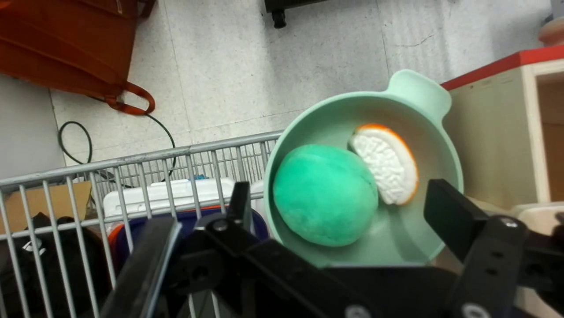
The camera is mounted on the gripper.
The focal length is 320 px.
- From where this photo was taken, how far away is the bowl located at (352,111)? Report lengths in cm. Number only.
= 20.6
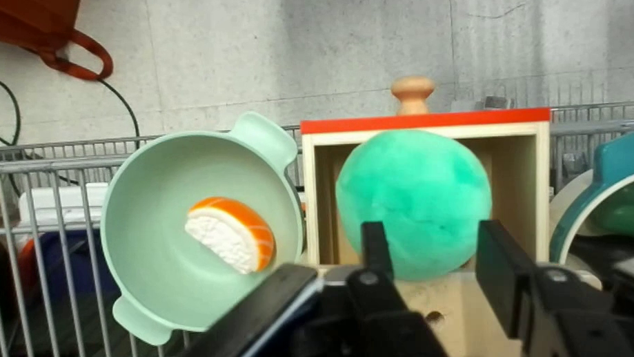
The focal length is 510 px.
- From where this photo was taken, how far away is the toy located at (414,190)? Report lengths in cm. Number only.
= 19.0
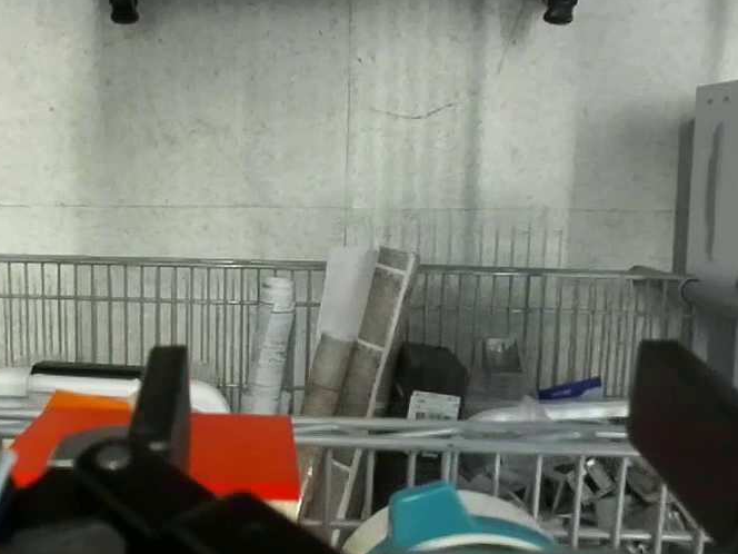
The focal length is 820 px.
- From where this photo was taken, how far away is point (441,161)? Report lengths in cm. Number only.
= 107.7
